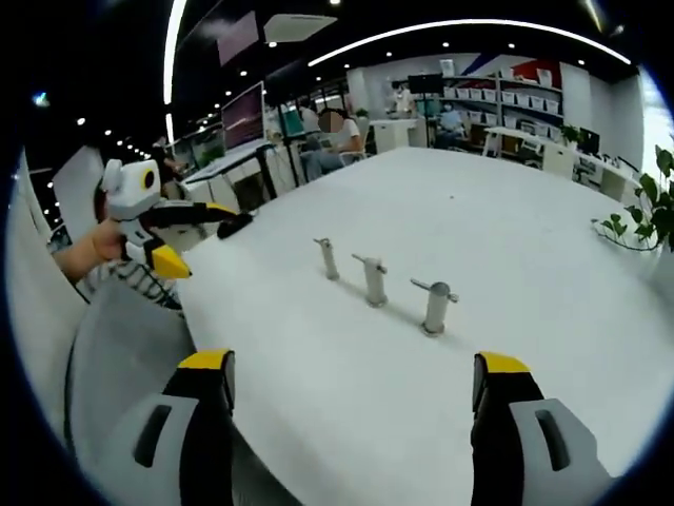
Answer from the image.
Please report the distance between the lens and the point at (290, 394).
=> The point at (290, 394) sits about 19.0cm away.
Can you estimate how far the point at (388, 328) is from the point at (397, 96)?
=> Straight line: 491.1cm.
Is the point at (388, 328) farther from the camera than the point at (251, 202), or is it the other way around?
=> The more distant is the point at (251, 202).
Would you say the point at (494, 290) sits under 10cm away from the camera? (yes/no)
=> No
Depth order question: does the point at (309, 335) come after the point at (518, 153) going away from the camera? (yes/no)
=> No
